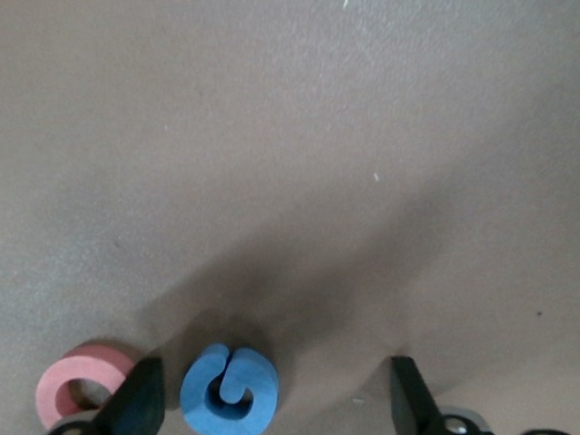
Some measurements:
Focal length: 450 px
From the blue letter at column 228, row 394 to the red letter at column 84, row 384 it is 2.0 inches.
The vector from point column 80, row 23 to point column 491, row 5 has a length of 4.8 inches.
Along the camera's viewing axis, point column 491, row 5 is 5.0 inches out.
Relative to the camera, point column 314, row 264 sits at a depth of 5.7 inches.
